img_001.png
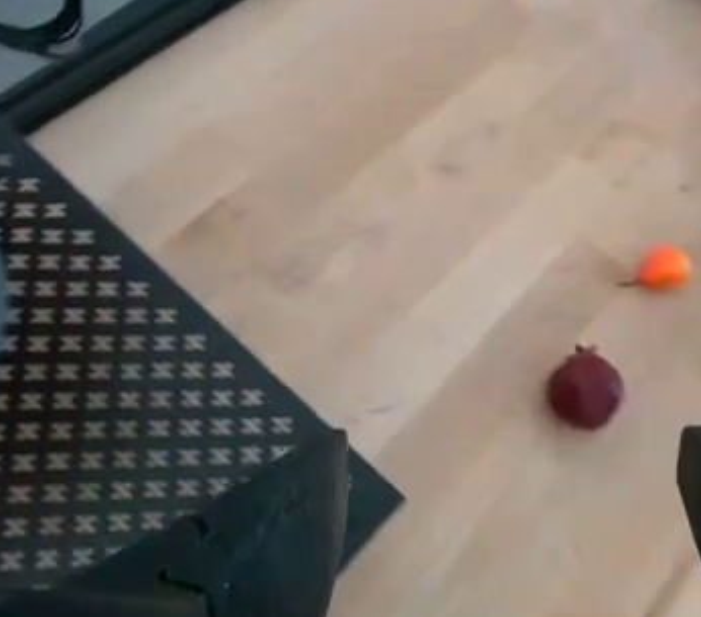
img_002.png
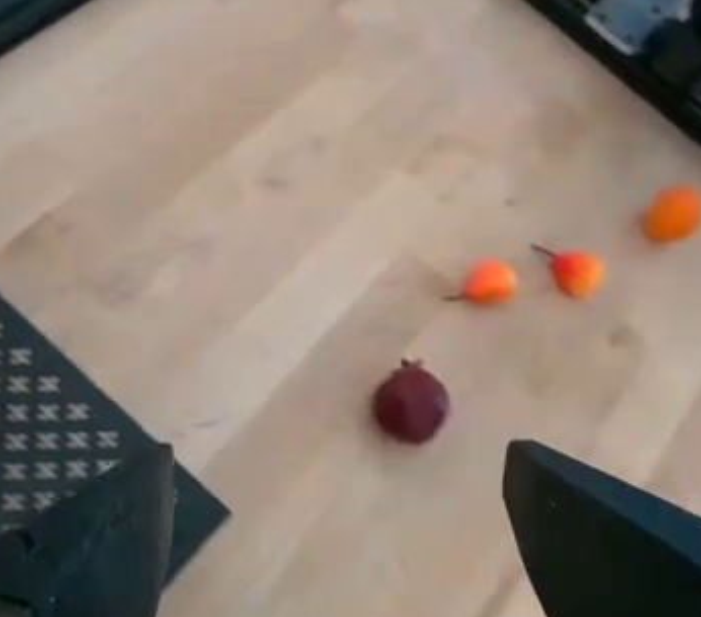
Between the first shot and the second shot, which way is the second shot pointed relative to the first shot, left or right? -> Right.
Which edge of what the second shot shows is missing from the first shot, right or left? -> Right.
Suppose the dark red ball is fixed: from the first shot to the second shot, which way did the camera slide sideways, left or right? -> Right.
